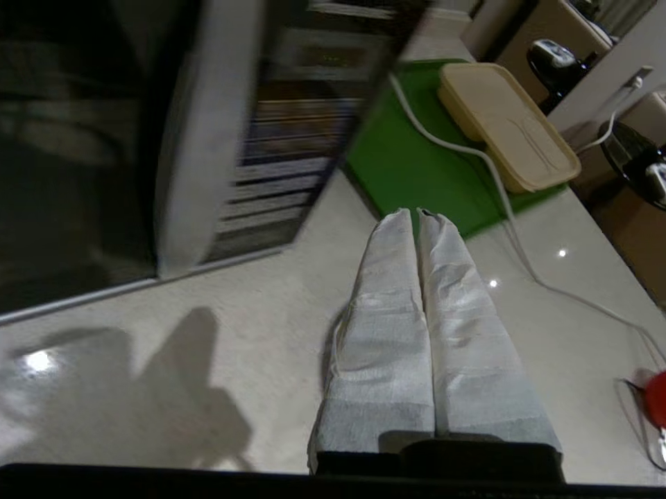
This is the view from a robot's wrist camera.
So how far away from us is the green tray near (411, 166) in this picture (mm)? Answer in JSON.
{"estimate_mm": 582}
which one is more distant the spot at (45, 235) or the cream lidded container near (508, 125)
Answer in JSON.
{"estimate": "cream lidded container near (508, 125)"}
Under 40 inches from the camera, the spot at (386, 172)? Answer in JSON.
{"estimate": true}
